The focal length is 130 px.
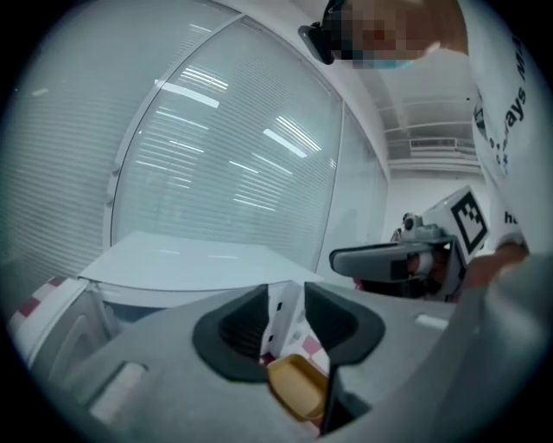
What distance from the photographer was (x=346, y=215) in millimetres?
1172

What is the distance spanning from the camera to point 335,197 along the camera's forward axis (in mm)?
1018

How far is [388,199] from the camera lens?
2641mm

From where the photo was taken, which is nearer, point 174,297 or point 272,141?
point 174,297

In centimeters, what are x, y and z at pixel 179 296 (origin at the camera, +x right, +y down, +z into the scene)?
(-14.7, 11.1, 14.7)

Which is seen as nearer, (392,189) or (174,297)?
(174,297)

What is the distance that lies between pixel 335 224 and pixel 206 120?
1096 millimetres

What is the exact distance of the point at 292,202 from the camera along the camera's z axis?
71.6 cm

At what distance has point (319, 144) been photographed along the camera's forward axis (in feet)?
2.68

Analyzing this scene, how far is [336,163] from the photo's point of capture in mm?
976

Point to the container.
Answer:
[297,384]

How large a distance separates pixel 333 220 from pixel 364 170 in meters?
0.98

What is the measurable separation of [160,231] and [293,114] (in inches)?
34.64

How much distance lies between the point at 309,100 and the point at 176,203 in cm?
104.1

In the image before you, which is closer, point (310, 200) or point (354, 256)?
point (354, 256)

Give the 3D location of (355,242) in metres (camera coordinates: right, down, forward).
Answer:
(0.905, 0.265, 1.419)

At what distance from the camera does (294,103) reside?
644 millimetres

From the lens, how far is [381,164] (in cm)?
195.6
